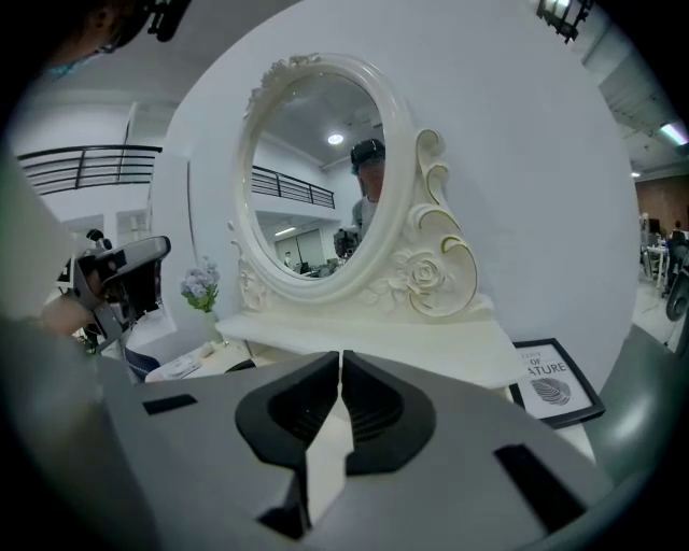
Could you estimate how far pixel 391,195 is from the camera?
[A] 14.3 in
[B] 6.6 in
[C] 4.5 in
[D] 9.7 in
D
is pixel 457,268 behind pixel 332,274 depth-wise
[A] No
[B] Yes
A
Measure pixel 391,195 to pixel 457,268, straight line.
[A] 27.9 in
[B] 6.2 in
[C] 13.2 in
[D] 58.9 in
B
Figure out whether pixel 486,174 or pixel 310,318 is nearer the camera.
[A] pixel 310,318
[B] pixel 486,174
B
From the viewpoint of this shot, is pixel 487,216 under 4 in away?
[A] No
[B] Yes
A
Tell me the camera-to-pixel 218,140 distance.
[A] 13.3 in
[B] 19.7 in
B
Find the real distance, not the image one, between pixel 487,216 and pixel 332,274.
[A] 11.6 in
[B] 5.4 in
A
